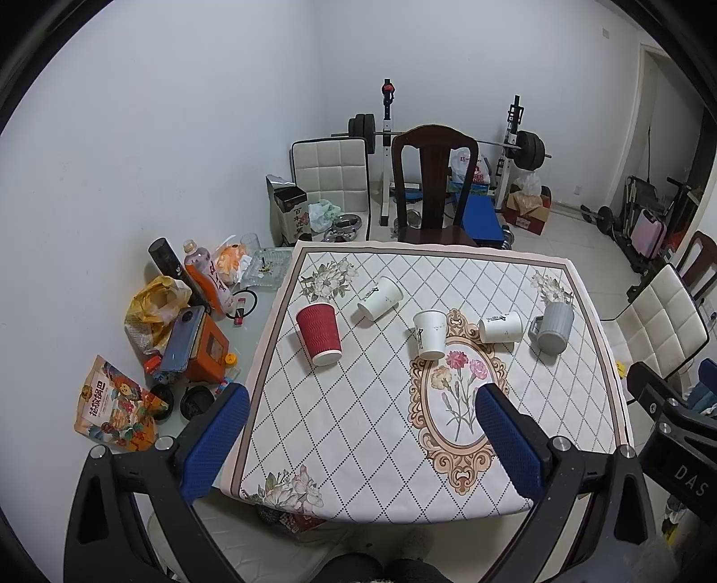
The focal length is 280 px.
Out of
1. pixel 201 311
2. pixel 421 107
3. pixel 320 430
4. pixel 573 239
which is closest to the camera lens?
pixel 320 430

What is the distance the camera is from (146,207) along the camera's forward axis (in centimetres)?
46.7

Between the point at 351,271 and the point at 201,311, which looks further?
the point at 351,271

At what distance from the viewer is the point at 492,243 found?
1633 mm

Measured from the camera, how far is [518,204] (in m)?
1.867

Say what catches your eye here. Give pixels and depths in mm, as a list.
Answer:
- phone [181, 340]: 471 mm
- dark wooden chair [433, 189]: 1234 mm
- patterned tablecloth [359, 426]: 482 mm
- white paper cup [429, 334]: 534 mm
- red ribbed paper cup [319, 334]: 537 mm
- grey ribbed mug [555, 328]: 495 mm

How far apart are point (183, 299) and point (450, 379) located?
23.80 inches

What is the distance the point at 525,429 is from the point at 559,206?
3.116 m

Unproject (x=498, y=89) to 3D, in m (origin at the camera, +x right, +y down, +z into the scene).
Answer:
(1.105, -1.718, 1.488)

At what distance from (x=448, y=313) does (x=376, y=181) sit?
80.32 inches

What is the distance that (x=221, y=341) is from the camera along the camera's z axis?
57.9 centimetres

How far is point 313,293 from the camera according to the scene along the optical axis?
69.7 cm

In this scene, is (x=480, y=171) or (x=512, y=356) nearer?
(x=512, y=356)

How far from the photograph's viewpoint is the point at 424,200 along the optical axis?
128.0 cm

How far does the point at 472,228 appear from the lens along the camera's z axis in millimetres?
1652

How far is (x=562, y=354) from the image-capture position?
52.9 cm

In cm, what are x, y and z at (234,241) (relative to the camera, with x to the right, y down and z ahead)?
(-39.5, -19.8, 78.3)

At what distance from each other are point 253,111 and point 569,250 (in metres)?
2.463
